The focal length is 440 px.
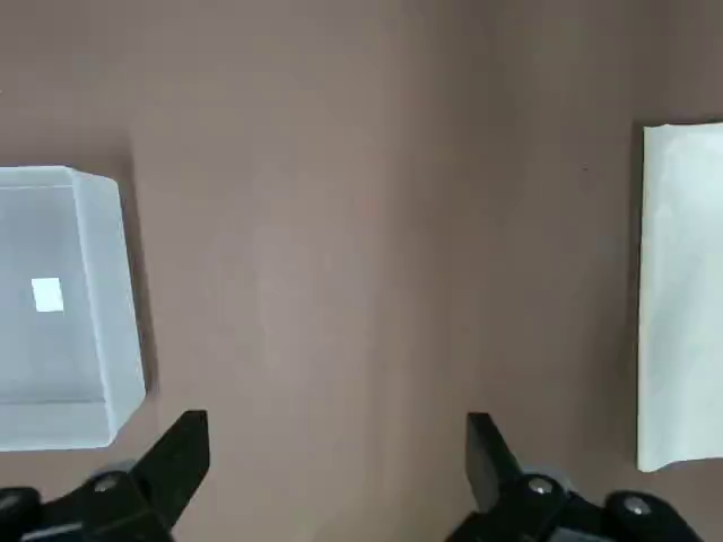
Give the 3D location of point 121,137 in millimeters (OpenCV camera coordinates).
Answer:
(-302, -175, 543)

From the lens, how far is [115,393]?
51.6cm

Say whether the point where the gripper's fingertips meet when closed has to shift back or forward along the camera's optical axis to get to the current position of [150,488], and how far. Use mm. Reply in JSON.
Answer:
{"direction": "back", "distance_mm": 50}

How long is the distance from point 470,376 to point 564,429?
159mm

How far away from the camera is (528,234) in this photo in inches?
22.39

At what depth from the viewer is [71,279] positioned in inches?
22.31

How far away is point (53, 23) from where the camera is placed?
0.521 metres

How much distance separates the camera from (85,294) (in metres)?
0.570

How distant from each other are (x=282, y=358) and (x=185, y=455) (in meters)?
0.476

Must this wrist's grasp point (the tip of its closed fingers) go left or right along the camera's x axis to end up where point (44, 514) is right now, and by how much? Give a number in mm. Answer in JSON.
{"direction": "left", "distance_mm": 61}

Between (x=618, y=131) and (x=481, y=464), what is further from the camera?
(x=618, y=131)

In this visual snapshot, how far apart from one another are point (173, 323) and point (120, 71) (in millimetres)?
321

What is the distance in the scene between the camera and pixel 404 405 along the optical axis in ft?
1.984

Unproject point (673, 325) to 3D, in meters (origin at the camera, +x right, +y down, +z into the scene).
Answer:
(0.419, 0.066, 0.587)

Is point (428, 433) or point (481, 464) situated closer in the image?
point (481, 464)

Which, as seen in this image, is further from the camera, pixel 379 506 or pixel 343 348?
pixel 379 506

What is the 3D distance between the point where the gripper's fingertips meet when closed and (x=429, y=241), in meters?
0.434

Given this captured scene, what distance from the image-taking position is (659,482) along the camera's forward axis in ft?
2.068

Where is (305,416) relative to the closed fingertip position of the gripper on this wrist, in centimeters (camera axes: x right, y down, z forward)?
(-7.2, 14.2, 45.0)

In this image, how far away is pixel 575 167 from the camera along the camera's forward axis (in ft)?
1.823

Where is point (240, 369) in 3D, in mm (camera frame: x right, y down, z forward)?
(-167, 126, 594)

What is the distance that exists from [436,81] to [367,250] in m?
0.224

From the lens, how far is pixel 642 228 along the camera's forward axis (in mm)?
569

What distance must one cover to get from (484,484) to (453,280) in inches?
18.52

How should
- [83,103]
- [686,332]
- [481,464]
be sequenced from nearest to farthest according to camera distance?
[481,464] → [83,103] → [686,332]

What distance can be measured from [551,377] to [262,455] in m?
0.417

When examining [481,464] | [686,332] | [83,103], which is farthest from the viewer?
[686,332]
